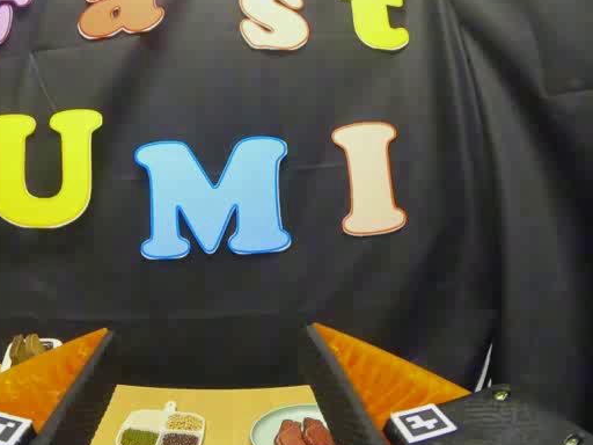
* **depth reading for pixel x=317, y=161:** 90 cm
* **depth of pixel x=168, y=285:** 83 cm
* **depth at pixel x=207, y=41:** 82 cm
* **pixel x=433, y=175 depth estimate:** 97 cm
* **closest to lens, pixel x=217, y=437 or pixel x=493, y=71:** pixel x=217, y=437
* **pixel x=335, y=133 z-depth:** 90 cm
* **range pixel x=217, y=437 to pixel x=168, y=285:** 42 cm
